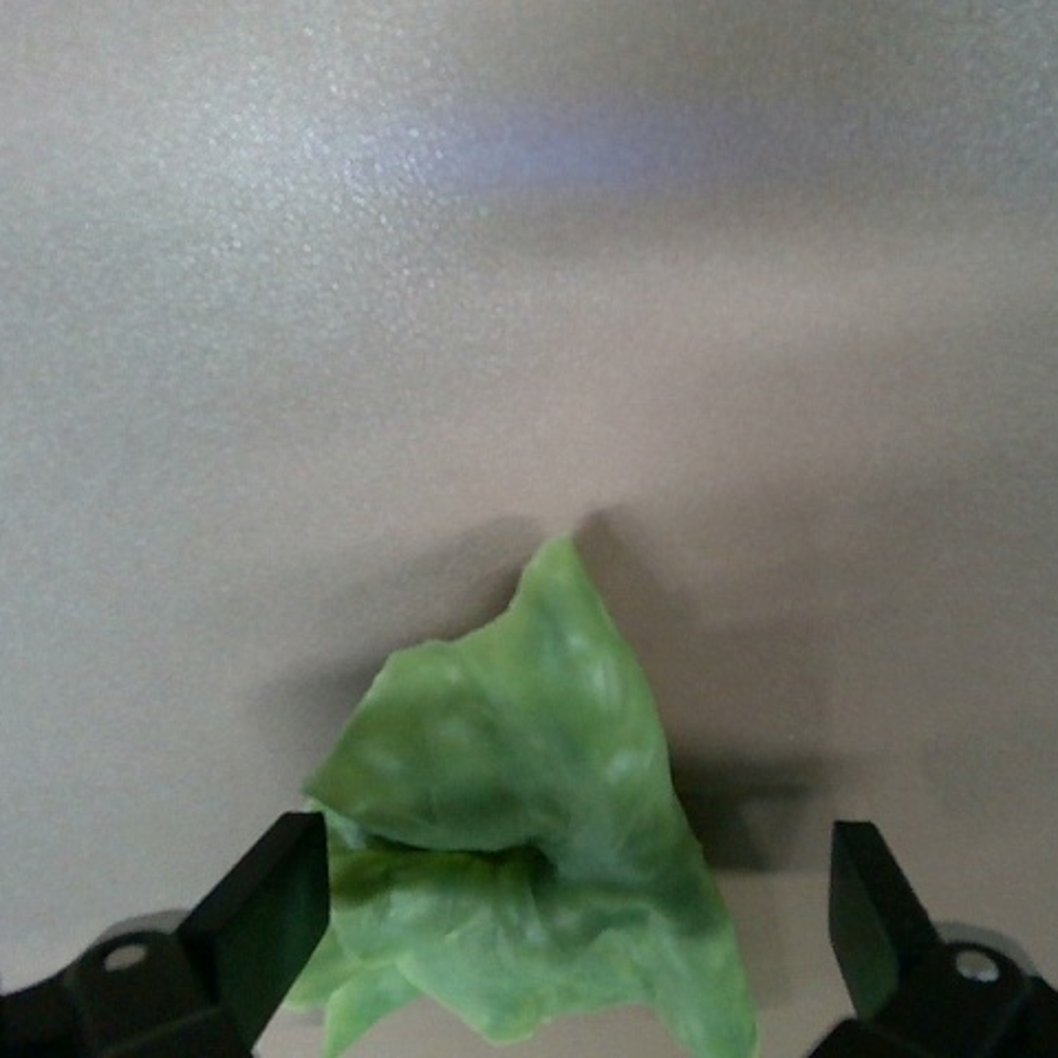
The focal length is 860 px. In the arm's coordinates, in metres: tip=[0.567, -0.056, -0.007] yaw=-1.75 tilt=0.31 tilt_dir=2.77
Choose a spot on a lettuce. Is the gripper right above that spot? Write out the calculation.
Lettuce: at (521, 860)
Spot straight below the gripper: (581, 861)
Offset right in the image ≈ -0.009 m
Offset up in the image ≈ 0.012 m
Image right, in the arm's axes = (cos(yaw), sin(yaw)) = (cos(-1.75), sin(-1.75)) = (-0.178, -0.984)
Image up, in the arm's axes = (-sin(yaw), cos(yaw)) = (0.984, -0.178)
Move = offset right × image right + offset up × image up = -0.009 × (-0.178, -0.984) + 0.012 × (0.984, -0.178) = (0.013, 0.007) m
Goal = tip + move = (0.567, -0.056) + (0.013, 0.007) = (0.580, -0.049) m
Distance to move = √(0.013² + 0.007²) = 0.015 m
Lined up (within 0.02 m)? 0.015 < 0.02, so yes
